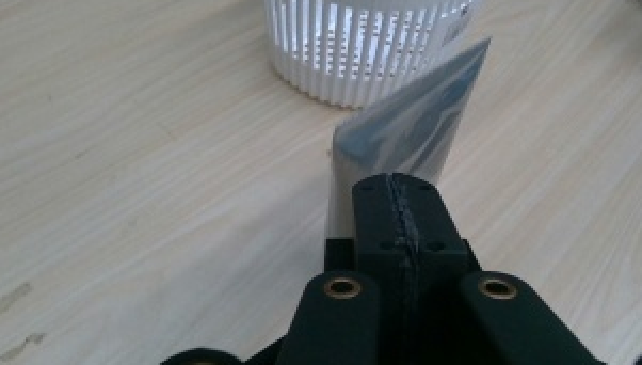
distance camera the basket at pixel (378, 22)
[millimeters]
243 mm.
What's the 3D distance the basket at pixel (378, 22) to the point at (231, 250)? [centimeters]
14.4 cm.
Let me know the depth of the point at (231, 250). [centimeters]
25.0 cm.
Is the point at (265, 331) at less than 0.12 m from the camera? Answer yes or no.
No.
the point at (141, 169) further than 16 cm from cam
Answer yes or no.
Yes.
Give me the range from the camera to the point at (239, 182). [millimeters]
274 mm.
